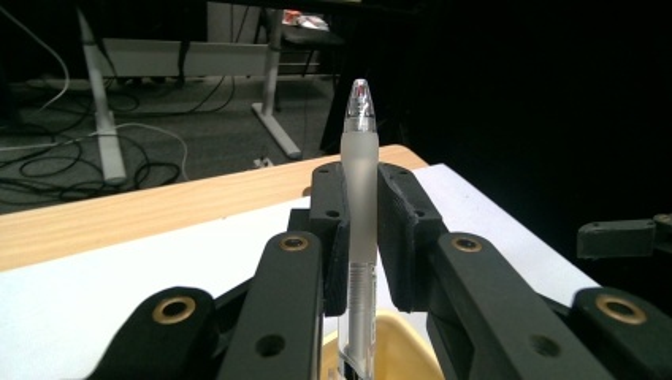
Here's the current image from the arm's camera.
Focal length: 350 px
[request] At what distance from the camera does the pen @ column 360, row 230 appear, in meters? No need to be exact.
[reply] 0.10m, roughly.
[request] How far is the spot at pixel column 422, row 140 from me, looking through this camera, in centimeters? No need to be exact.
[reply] I'd estimate 127cm.
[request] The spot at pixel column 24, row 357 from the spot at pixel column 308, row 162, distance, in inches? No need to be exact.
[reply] It comes to 16in.
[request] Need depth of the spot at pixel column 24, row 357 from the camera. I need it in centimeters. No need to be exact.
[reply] Its depth is about 25cm.
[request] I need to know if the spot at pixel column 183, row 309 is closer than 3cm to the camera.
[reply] no
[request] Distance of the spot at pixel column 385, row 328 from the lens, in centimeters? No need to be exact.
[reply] About 22cm from the camera.
